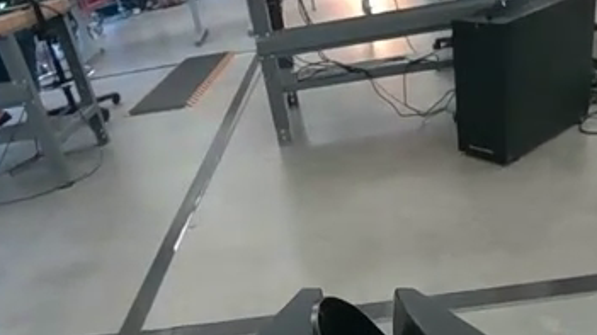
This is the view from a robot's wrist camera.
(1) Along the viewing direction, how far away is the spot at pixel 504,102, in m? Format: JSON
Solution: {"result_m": 2.058}
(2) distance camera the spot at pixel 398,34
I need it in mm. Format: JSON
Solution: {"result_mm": 2423}
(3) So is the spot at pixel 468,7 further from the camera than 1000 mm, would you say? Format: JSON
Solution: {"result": true}
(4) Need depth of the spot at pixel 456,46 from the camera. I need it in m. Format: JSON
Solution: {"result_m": 2.139}
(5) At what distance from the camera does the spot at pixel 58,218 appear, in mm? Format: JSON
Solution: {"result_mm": 2447}
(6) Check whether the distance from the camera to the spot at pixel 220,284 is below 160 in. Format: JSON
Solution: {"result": true}
